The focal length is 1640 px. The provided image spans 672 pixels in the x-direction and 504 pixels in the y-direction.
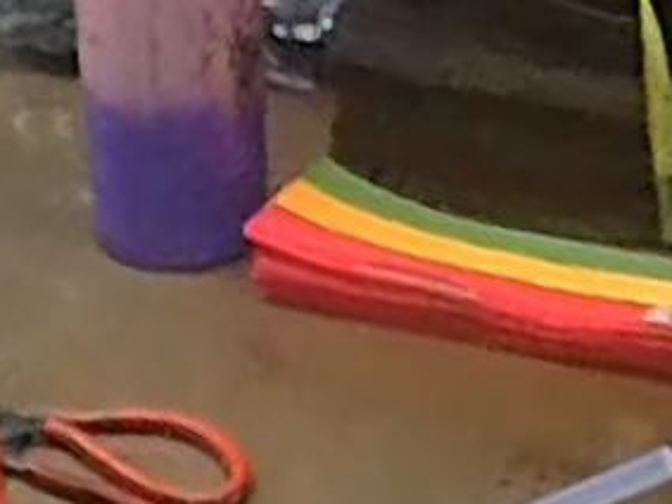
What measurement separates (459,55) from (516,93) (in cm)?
3.4

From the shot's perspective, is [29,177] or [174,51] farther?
[29,177]

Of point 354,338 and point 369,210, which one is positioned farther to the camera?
point 369,210

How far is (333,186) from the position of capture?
841mm

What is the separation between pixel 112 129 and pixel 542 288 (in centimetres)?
22.4

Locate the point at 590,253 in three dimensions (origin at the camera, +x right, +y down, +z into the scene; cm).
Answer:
(11.9, 0.0, 80.1)

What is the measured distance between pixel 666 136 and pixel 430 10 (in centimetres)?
12.8

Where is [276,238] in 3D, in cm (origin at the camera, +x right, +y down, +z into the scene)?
(-2.9, -0.6, 79.3)

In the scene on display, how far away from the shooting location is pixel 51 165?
109.3 centimetres

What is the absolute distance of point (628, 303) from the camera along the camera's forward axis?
75.6cm

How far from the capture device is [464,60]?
81.7 cm

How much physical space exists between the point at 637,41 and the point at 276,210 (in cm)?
18.7

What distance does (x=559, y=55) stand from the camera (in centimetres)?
80.1

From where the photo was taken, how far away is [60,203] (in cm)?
103.8

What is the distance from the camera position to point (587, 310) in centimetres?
75.1

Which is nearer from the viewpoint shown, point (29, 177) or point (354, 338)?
point (354, 338)

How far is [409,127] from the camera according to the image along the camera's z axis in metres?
0.874

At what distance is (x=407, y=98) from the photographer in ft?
2.820

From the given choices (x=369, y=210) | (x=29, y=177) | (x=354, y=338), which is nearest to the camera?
(x=354, y=338)

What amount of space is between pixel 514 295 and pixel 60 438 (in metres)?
0.218

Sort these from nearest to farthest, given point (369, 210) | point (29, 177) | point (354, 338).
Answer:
point (354, 338)
point (369, 210)
point (29, 177)

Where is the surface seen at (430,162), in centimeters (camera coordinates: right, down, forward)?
(5.0, -4.8, 88.8)

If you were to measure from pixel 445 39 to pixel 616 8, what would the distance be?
3.30 inches
